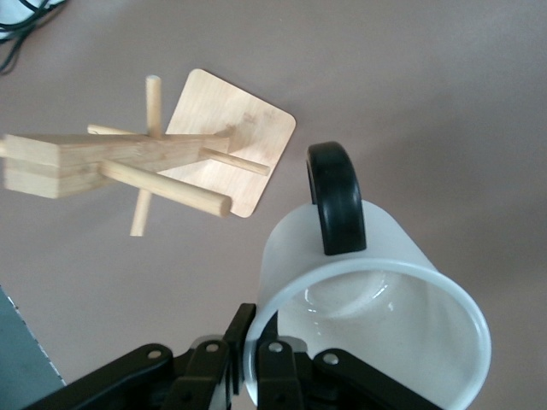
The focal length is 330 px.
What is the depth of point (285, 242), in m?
0.157
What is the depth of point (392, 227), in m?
0.148
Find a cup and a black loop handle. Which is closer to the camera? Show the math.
Cup: at (377, 302), depth: about 19.8 cm
Black loop handle: at (335, 190), depth: about 11.9 cm
Depths: 11.9 < 19.8
Closer: black loop handle
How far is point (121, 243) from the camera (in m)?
0.522
